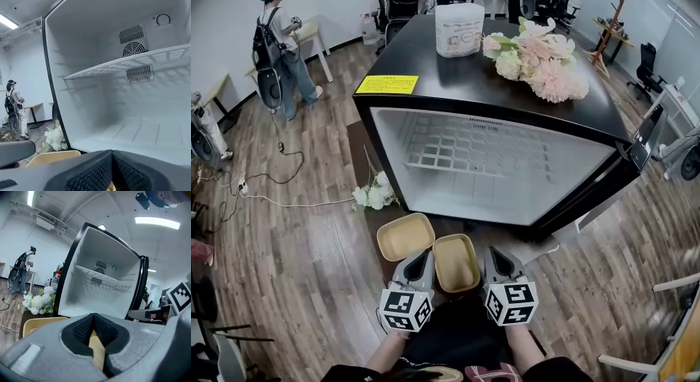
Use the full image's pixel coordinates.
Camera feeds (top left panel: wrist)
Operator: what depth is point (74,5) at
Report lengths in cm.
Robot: Estimated at 25.2 cm.
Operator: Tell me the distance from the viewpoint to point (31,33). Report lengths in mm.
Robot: 3489 mm, roughly.
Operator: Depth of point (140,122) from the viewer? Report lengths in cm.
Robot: 36.7 cm from the camera.
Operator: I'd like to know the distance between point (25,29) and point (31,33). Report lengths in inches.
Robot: About 25.1 in.
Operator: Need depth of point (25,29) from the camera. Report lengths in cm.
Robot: I'd estimate 289.6 cm.
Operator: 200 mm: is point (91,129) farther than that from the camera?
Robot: Yes.
